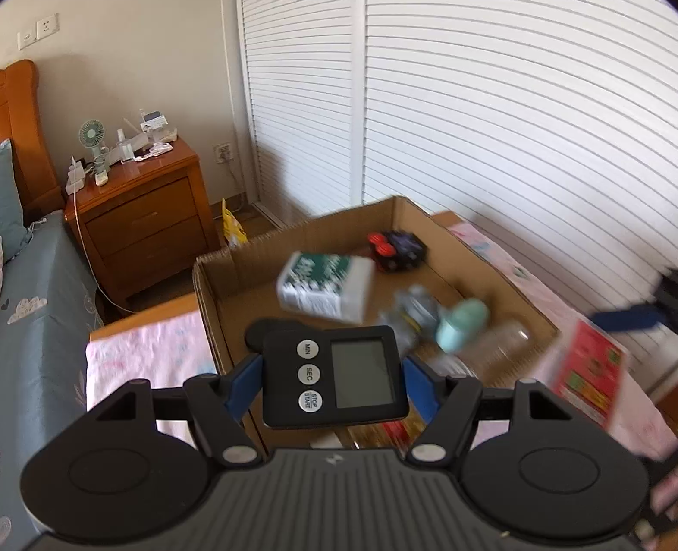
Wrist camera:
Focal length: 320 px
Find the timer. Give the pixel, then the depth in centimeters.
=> (336, 377), 13.1 centimeters
